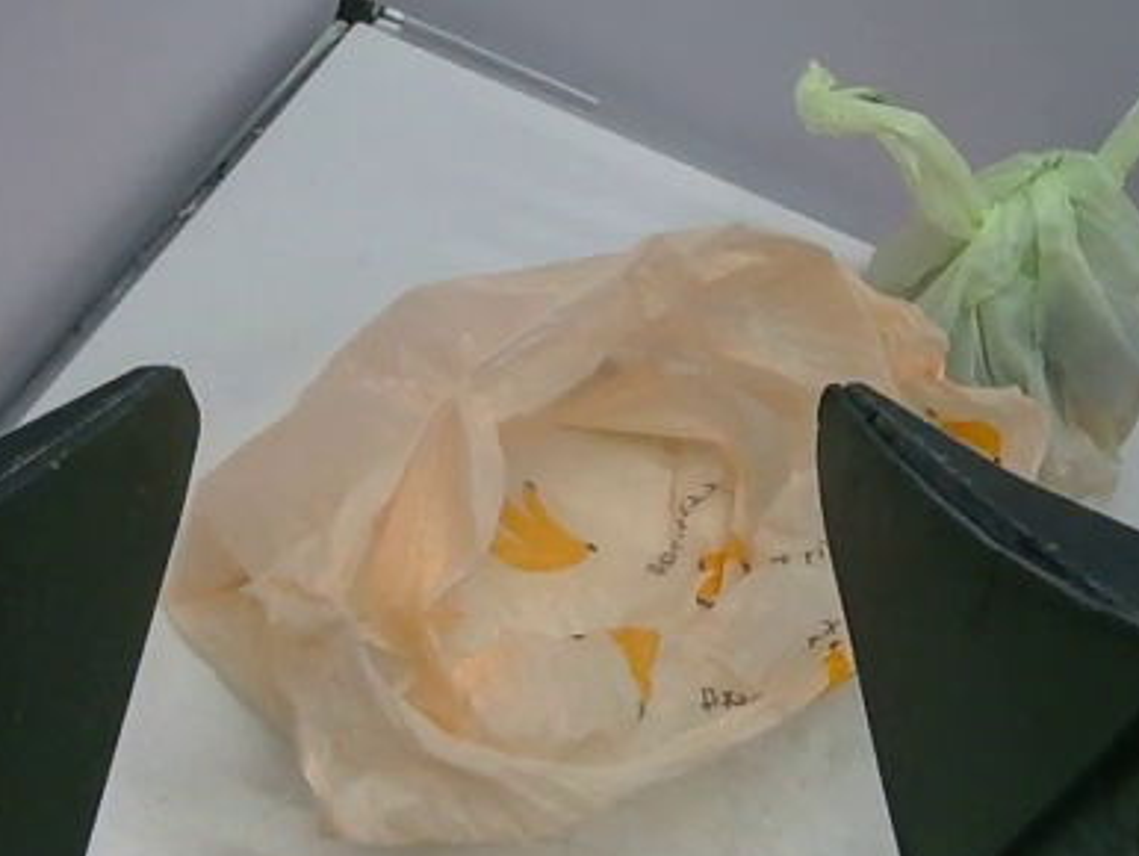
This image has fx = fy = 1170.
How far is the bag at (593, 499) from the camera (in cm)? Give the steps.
True size ≈ 25.4 cm
Opposite edges: (430, 287), (766, 725)
Size in the image = √((766 - 430)² + (725 - 287)²) = 552 px
Distance from the camera = focal length × true size / size in the image = 1170 × 25.4 / 552 = 53.8 cm
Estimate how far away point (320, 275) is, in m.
0.677
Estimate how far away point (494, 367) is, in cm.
45.8
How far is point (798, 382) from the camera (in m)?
0.594
